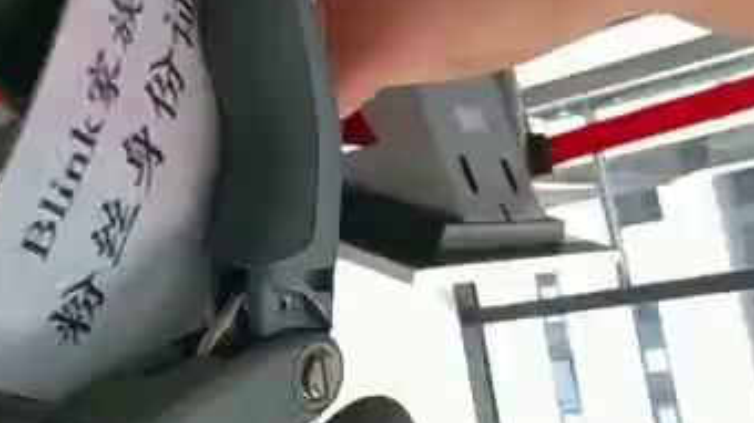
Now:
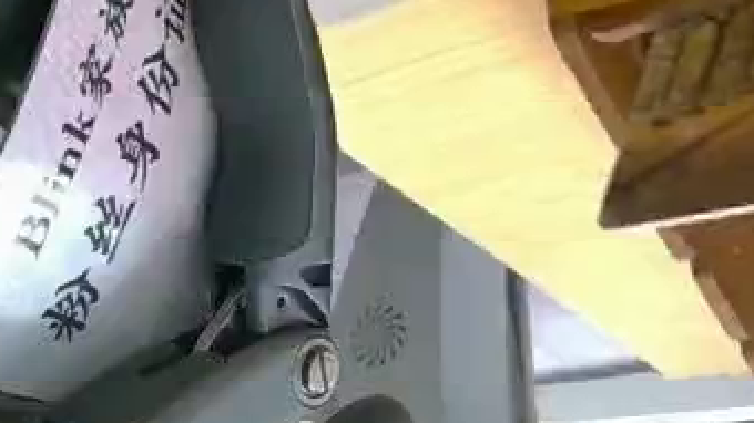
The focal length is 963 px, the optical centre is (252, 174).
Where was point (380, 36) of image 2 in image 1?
out of view
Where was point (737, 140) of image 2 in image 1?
out of view
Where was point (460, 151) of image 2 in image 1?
out of view
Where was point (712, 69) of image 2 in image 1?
out of view
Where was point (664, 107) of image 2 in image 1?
out of view
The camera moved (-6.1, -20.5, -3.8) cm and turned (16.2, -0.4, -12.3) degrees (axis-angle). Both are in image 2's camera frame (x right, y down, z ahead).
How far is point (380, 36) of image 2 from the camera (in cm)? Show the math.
Match in image 1: out of view, so can't triangulate
Depth by eye ≈ 28.1 cm
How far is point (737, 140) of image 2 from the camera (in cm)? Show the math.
Match in image 1: out of view, so can't triangulate
Depth by eye ≈ 12.2 cm
